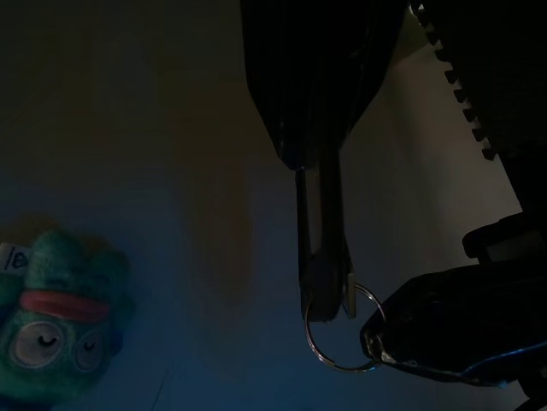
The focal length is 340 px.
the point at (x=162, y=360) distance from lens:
25.5 cm
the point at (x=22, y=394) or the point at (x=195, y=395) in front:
the point at (x=22, y=394)
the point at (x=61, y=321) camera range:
19.0 cm
